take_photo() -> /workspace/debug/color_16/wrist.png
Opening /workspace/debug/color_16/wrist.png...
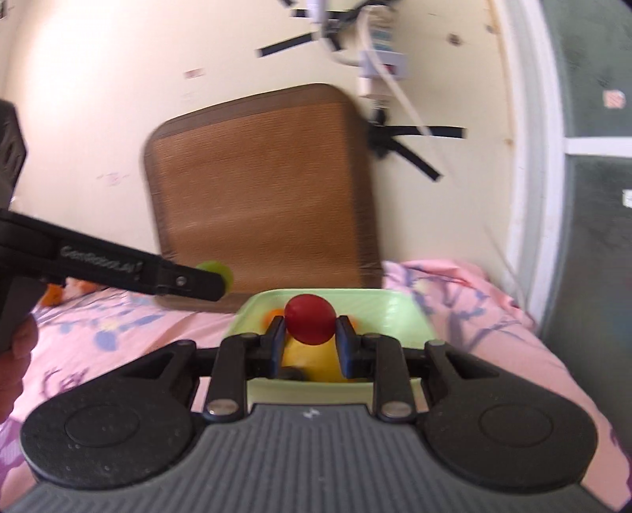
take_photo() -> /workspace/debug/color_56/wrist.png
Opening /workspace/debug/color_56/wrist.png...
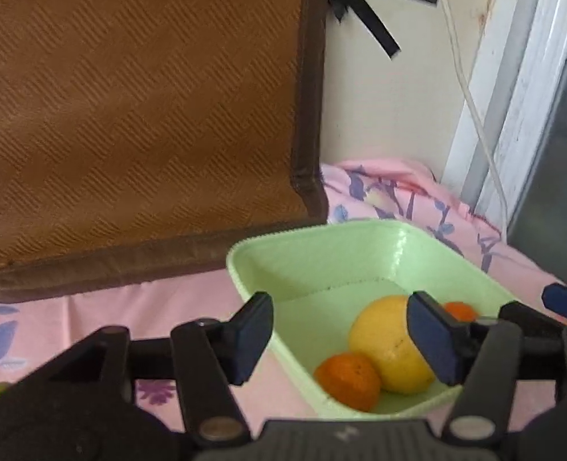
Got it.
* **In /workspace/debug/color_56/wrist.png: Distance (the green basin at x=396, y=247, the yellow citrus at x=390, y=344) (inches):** 5
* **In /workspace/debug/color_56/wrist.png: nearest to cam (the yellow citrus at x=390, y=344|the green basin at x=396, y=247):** yellow citrus
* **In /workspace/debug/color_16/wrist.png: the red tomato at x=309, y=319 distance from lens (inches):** 6
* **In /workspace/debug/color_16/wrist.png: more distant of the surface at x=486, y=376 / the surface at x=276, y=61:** surface at x=276, y=61
